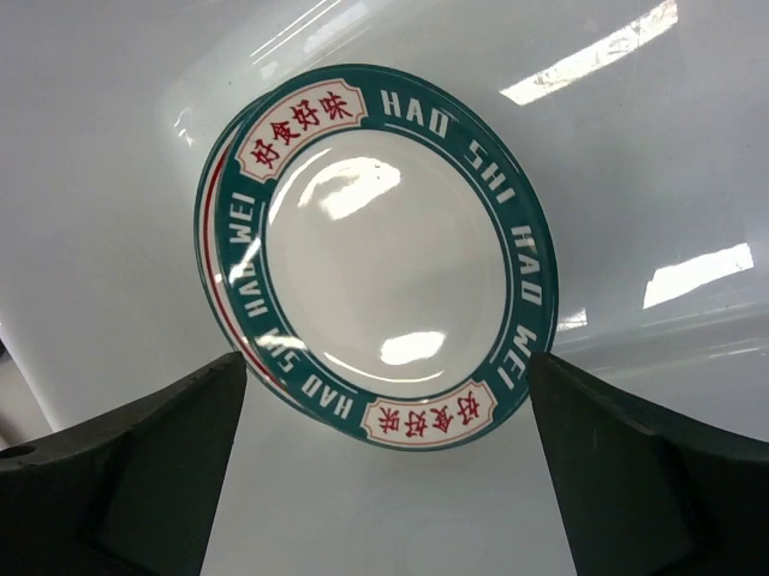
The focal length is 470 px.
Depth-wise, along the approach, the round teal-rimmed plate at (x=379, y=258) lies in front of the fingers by 4.0 in.
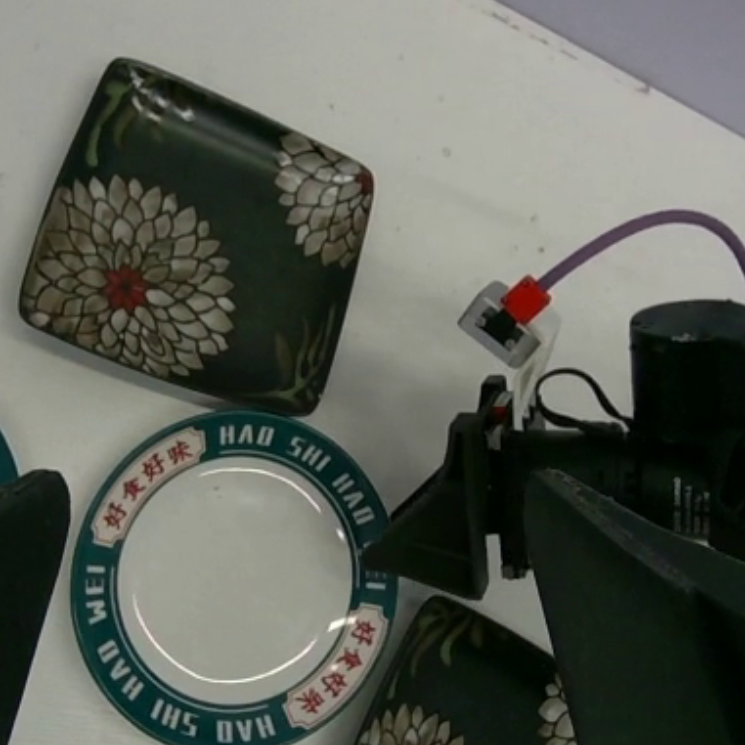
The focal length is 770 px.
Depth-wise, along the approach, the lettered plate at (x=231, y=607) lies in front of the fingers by 4.4 in.
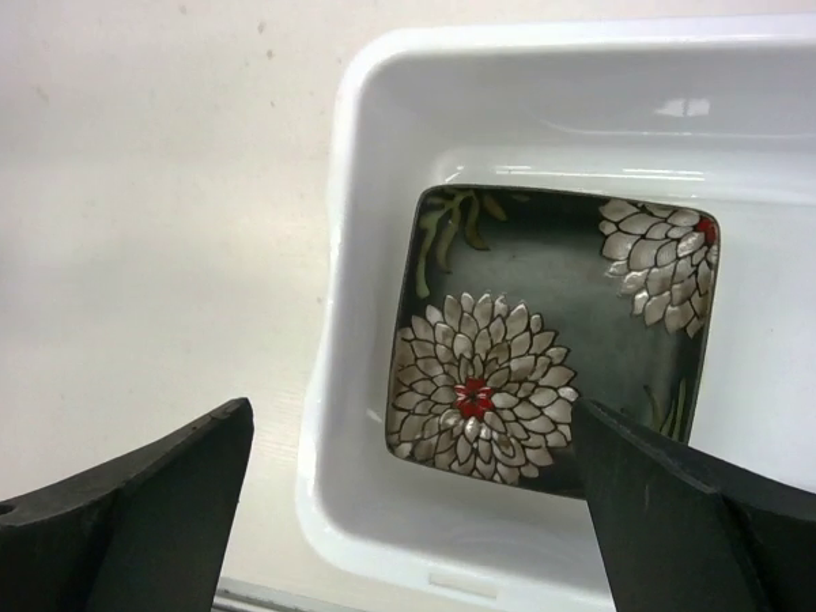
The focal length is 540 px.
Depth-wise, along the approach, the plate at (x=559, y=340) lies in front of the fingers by 5.9 in.
